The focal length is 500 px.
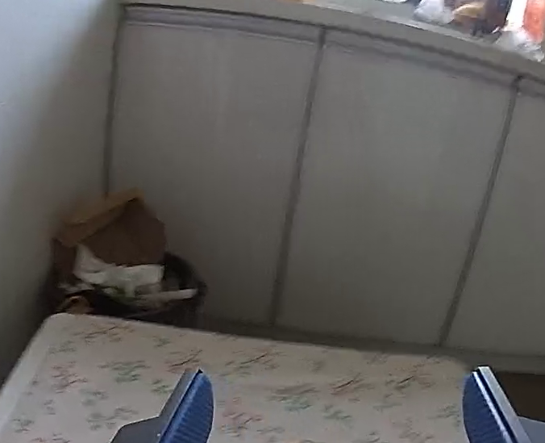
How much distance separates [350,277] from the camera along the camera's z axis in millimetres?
1042

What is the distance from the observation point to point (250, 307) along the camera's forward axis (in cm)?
107.8

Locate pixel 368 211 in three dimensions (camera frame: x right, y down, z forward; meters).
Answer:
(0.191, -0.022, 0.989)

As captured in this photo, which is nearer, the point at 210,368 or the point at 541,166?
the point at 210,368

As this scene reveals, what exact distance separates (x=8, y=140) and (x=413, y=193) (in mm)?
742

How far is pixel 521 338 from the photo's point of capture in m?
1.084

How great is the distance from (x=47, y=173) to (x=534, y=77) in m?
0.910

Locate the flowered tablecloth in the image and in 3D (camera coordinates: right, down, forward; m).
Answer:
(261, 398), at (-0.016, 0.199, 0.541)

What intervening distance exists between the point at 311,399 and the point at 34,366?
1.087ft

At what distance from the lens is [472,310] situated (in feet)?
3.470

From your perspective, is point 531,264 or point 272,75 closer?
point 272,75

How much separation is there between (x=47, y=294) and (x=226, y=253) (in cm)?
38.8

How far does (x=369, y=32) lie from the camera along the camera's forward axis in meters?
0.866

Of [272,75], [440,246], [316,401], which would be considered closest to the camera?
[316,401]

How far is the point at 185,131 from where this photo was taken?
95.6 centimetres

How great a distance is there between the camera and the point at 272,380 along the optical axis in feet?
1.880

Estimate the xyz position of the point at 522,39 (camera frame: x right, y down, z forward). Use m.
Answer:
(0.698, -0.542, 1.239)

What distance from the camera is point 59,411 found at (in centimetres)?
46.2
